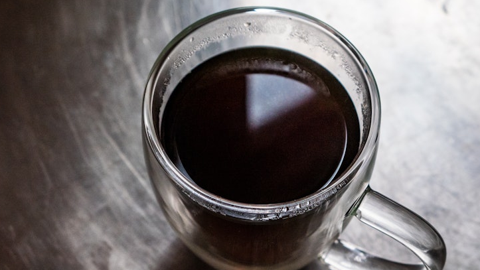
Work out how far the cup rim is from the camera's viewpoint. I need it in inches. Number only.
13.9
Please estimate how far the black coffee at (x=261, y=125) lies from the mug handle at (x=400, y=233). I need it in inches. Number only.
2.6
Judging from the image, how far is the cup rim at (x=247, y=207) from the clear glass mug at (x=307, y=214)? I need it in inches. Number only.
0.9
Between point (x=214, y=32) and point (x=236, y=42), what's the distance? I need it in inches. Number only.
0.4
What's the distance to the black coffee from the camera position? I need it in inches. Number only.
15.5
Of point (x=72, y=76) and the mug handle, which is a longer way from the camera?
point (x=72, y=76)
